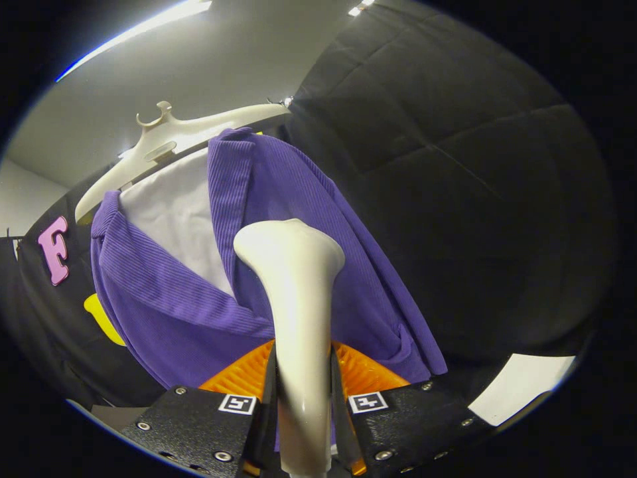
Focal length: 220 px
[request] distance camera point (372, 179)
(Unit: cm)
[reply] It's roughly 71.5 cm from the lens.
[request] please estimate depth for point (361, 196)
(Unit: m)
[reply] Roughly 0.793 m from the viewpoint.
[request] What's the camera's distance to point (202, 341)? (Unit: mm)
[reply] That's 164 mm.
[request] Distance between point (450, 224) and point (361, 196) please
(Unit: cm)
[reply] Around 35.4 cm, point to point.
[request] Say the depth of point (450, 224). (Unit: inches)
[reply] Maybe 21.5 in.
